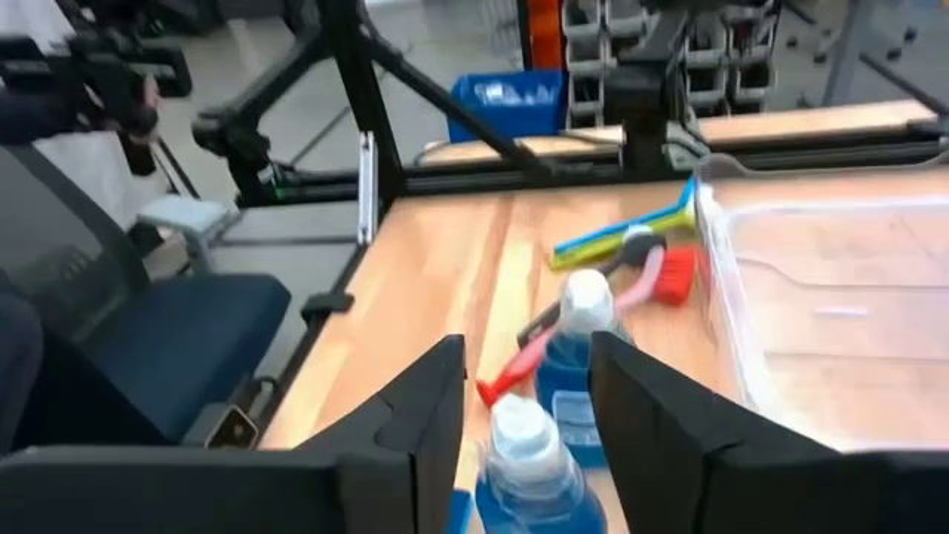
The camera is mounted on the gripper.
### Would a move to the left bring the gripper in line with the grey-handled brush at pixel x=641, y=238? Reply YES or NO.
NO

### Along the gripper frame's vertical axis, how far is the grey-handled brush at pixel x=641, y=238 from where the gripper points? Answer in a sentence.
The up/down move of the end effector in its own frame that lines it up with the grey-handled brush at pixel x=641, y=238 is 3.5 inches down.

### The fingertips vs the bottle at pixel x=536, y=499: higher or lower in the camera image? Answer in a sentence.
The fingertips are higher in the camera image.

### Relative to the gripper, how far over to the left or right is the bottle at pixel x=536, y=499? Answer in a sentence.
Seen from the wrist camera, the bottle at pixel x=536, y=499 is offset from the fingertips by 0.6 inches to the right.

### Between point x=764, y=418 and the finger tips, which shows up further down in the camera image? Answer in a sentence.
Point x=764, y=418 is further down in the camera image.

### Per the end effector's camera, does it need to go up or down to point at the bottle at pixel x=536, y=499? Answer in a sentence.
The gripper, to aim squarely at the bottle at pixel x=536, y=499, must move in the image down.

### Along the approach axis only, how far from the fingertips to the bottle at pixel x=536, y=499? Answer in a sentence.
Along the gripper's pointing direction, the bottle at pixel x=536, y=499 lies ahead of the fingertips by 2.7 inches.

